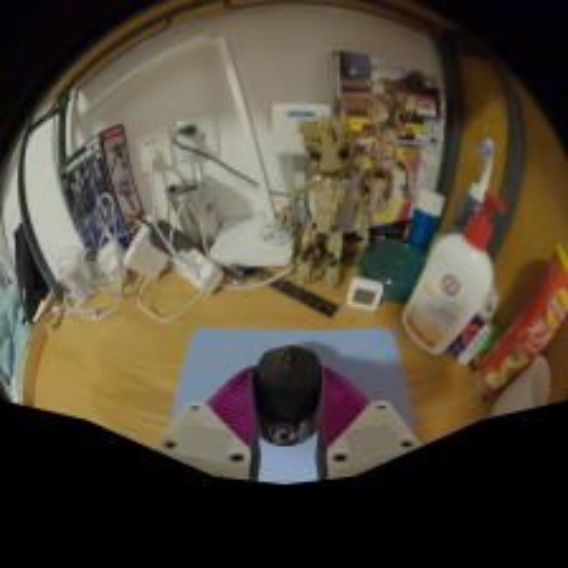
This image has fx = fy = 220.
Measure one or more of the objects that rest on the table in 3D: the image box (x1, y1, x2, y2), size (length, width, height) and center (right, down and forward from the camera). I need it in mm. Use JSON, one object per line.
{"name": "small white digital thermometer", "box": [347, 276, 383, 309], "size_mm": [46, 14, 41], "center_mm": [108, 15, 282]}

